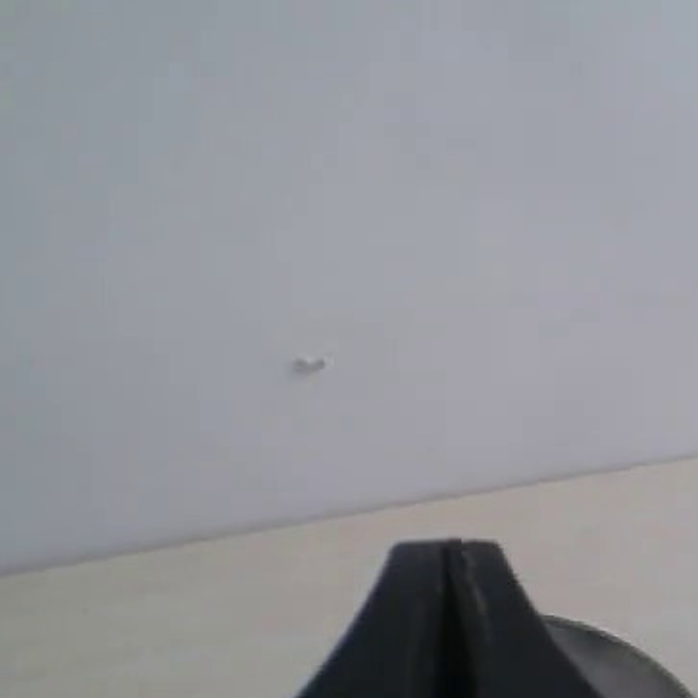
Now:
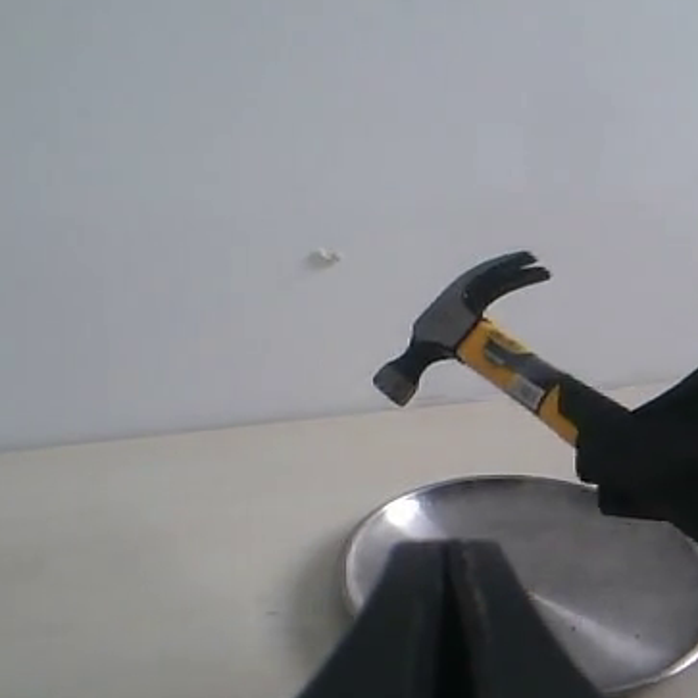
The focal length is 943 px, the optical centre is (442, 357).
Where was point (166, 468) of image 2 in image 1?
[156, 592]
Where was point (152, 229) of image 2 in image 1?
[136, 348]
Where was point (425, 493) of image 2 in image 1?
hidden
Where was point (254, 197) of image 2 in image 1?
[242, 310]
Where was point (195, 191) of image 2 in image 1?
[180, 308]
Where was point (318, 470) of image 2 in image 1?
[312, 591]
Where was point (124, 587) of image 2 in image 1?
out of view
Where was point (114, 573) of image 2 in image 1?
out of view
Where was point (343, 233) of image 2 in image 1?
[334, 340]
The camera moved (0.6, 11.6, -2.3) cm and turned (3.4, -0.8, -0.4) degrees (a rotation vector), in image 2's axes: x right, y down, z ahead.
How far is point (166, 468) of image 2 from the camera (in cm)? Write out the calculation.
In image 1: (156, 592)
Lens distortion: small
With the camera's turn undone = (156, 592) rotated by (-3.4, 0.8, 0.4) degrees = (164, 649)
Shift in y = 649 − 468 = 181 px
Pixels from centre = 649 − 357 = 292 px
Depth = (focal length × move down − pixels from centre × move ahead) / shift = (943 × 11.6 − 292 × (-2.3)) / 181 = (10938.8 − (-671.6)) / 181 = 11610.4 / 181 = 64.1 cm
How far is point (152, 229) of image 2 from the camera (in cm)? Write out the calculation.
In image 1: (136, 348)
Lens distortion: small
With the camera's turn undone = (136, 348) rotated by (-3.4, 0.8, 0.4) degrees = (150, 402)
Shift in y = 402 − 229 = 173 px
Pixels from centre = 402 − 357 = 45 px
Depth = (focal length × move down − pixels from centre × move ahead) / shift = (943 × 11.6 − 45 × (-2.3)) / 173 = (10938.8 − (-103.5)) / 173 = 11042.3 / 173 = 63.8 cm
